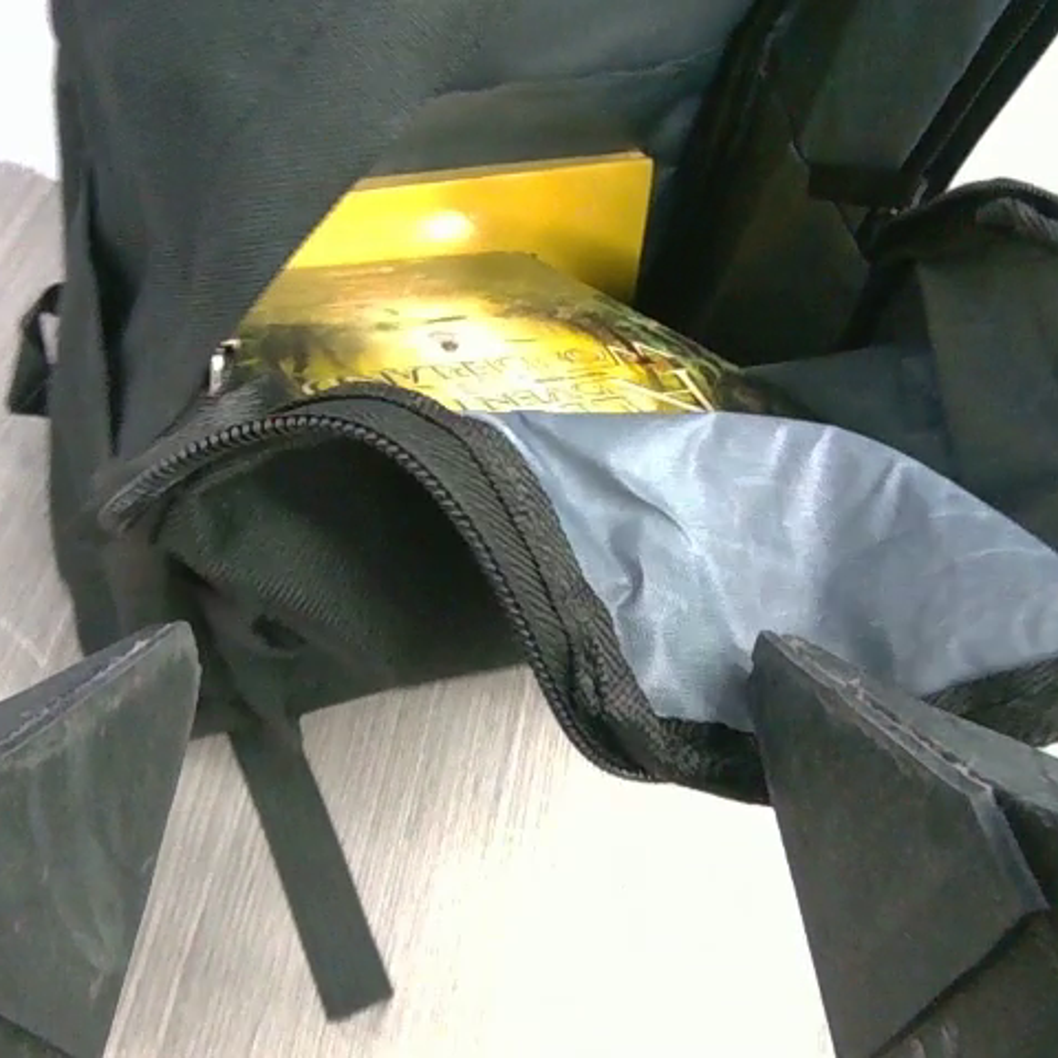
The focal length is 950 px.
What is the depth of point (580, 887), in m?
0.386
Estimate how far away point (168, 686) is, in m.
0.138
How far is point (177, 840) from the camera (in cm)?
35.6
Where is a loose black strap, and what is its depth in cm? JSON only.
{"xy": [292, 849], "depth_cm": 36.4}
